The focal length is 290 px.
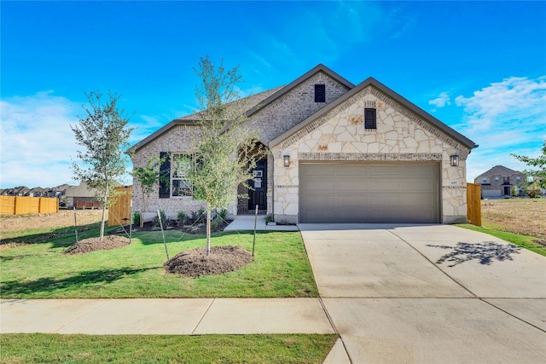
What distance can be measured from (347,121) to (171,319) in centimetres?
952

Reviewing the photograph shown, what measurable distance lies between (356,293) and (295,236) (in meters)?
3.90

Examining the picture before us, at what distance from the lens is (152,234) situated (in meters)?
10.8

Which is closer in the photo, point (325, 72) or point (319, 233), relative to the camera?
point (319, 233)

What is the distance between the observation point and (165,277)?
6012 millimetres

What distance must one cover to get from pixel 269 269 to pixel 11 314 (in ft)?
14.2

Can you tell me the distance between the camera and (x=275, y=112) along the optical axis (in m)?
14.5

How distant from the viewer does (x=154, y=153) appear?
14.0 metres

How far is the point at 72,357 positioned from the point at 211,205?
404cm

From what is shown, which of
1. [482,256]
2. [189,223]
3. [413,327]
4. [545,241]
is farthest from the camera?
[189,223]

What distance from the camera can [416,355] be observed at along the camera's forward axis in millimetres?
3316

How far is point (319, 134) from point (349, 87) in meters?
4.73

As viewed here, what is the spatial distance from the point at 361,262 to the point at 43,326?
597cm

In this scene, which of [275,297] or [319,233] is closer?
[275,297]

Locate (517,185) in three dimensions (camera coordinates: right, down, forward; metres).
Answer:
(8.90, 0.12, 10.64)

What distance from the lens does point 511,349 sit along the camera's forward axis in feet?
11.4

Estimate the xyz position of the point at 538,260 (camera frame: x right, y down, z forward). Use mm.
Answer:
(6458, 1907, 7105)

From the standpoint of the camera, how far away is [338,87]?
14.9m

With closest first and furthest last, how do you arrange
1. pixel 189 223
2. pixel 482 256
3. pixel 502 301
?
pixel 502 301 → pixel 482 256 → pixel 189 223

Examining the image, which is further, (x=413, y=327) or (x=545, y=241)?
(x=545, y=241)

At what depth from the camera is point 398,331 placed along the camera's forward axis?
3895 millimetres

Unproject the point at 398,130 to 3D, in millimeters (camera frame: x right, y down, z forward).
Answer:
(4949, -2047, 11500)

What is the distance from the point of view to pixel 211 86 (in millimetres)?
7180
